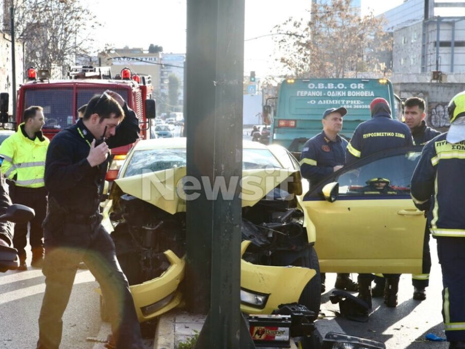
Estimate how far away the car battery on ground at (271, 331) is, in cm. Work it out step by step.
Endpoints: (248, 330), (290, 330)
True span ~ 26.9 cm
Span in the image = 290 - 248 = 42 px
Focal length ~ 740 px
Depth = focal length * true span / span in the image = 740 * 26.9 / 42 = 474.0 cm
